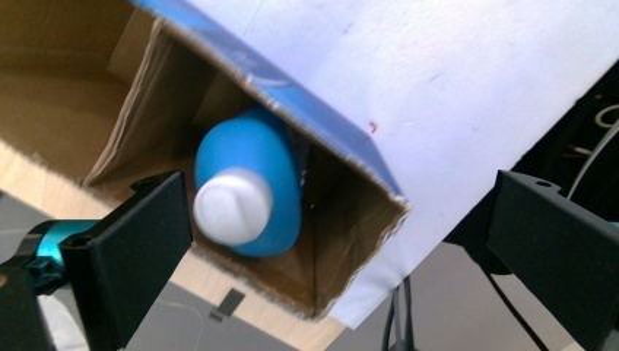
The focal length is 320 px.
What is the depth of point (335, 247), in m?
0.235
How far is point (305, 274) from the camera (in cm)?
23.0
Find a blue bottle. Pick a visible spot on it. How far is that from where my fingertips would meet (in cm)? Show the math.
Where the fingertips would meet: at (336, 196), depth ≈ 11.4 cm
Blue bottle: at (248, 192), depth ≈ 13.3 cm
Forward = object depth - fingertip depth = 13.3 - 11.4 = 1.9 cm
Right of the fingertips ≈ -3.5 cm
Down from the fingertips ≈ 0.0 cm
Distance = √(forward² + right² + down²) = √(1.9² + (-3.5)² + 0.0²) = 4.0 cm
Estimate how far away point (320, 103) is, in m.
0.288
